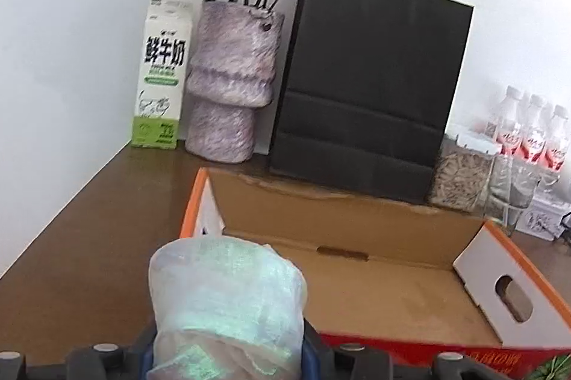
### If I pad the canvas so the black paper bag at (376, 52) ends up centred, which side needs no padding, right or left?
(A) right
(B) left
B

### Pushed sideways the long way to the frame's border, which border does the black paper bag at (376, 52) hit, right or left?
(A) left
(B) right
A

